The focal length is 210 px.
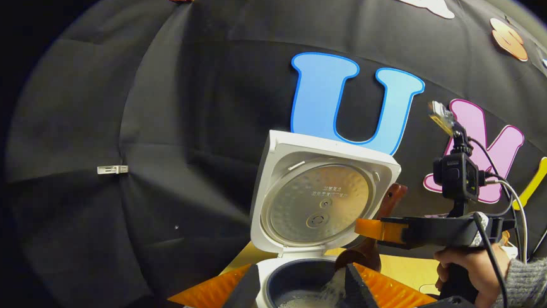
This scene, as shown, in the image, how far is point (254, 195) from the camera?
275 mm

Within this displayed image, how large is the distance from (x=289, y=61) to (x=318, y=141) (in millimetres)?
311

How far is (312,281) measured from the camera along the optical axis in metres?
0.341

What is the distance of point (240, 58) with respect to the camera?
49.2cm

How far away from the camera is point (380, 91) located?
42.1 cm

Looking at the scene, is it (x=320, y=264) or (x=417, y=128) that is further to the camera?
(x=417, y=128)

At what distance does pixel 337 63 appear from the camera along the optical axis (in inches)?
16.96

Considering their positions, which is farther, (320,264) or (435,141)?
(435,141)

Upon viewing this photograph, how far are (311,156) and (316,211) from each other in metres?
0.123

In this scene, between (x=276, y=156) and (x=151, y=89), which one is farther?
(x=151, y=89)

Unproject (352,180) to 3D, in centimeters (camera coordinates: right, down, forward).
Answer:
(12.5, 4.6, 30.0)

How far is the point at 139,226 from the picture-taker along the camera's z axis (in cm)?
52.4

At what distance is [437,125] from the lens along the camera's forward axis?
1.279 ft

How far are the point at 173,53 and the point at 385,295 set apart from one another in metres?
0.751

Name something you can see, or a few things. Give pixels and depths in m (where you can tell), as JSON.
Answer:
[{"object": "grey sleeve", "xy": [539, 283]}, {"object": "inner pot", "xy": [306, 298], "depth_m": 0.312}]

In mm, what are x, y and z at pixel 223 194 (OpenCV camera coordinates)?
(-166, 144, 626)

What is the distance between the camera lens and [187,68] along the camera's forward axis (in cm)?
53.5

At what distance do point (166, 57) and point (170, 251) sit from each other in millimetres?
738
